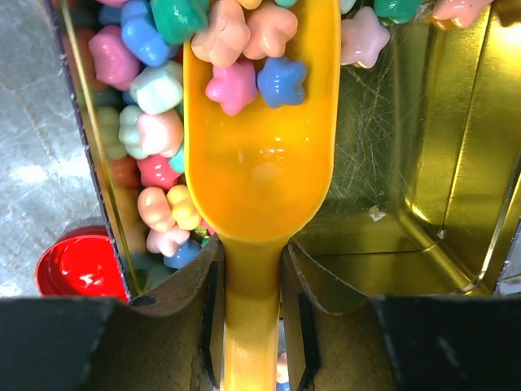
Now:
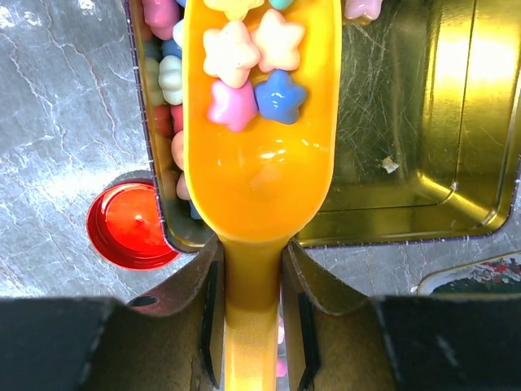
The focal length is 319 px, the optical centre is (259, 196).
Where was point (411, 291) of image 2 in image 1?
hidden
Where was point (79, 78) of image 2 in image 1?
[10, 119]
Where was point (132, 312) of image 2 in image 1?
on the gripper
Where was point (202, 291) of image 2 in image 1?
on the gripper
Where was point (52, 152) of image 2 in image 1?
out of view
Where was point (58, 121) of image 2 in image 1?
out of view
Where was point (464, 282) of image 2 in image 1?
hidden
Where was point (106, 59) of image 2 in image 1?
[42, 97]
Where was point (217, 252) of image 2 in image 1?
on the gripper
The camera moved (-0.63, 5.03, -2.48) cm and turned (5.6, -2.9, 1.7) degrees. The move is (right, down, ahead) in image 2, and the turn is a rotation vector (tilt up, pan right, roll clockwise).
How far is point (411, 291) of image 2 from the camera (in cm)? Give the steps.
In image 1: hidden, so can't triangulate
Estimated depth: about 27.8 cm
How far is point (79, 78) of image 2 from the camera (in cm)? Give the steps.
In image 1: (10, 119)
Lens distortion: small
Without the rotation = (10, 119) rotated by (-5.6, 2.9, -1.7) degrees = (37, 160)
Parallax in y = 160 - 78 = 82 px
Pixels from centre = 160 - 196 = -36 px
Depth = (focal length * move down - pixels from centre * move ahead) / parallax = (319 * 5.03 - (-36) * (-2.48)) / 82 = (1604.57 - 89.28) / 82 = 1515.29 / 82 = 18.5 cm
